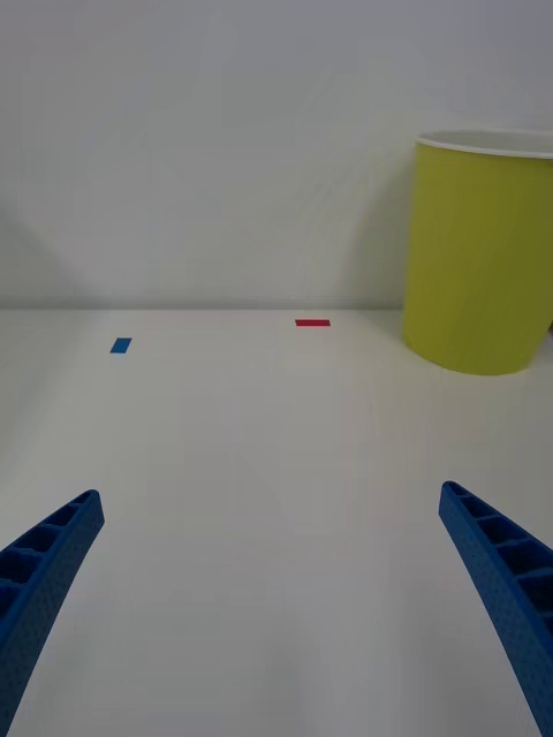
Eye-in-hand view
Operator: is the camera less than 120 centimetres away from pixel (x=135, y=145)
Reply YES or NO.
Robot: YES
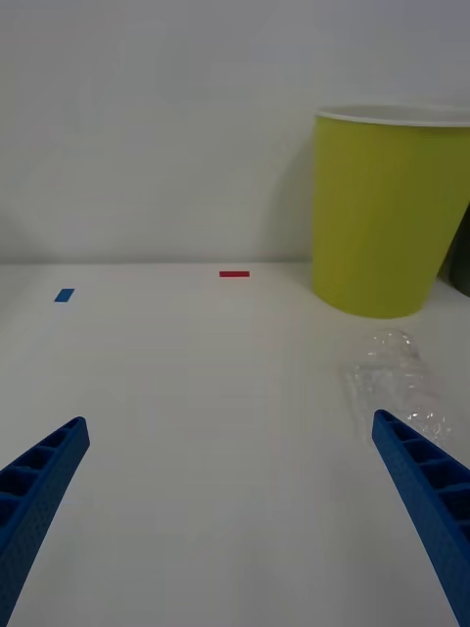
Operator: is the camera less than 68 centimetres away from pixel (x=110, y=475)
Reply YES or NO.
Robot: YES
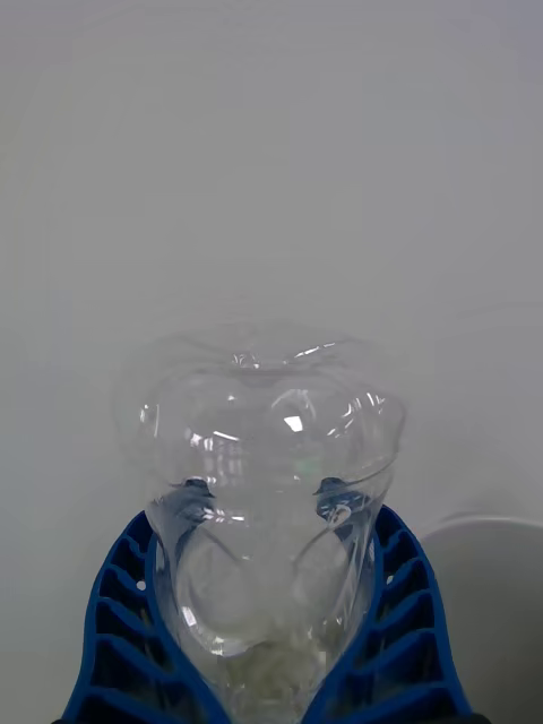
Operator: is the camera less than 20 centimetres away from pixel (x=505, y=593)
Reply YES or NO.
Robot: NO
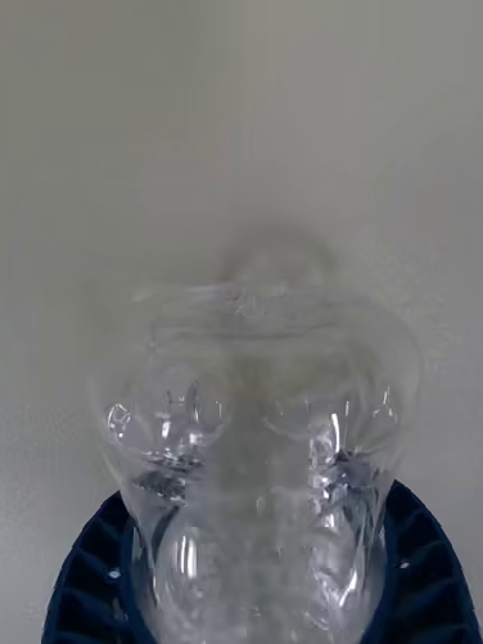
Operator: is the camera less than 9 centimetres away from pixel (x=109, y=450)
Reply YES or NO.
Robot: NO
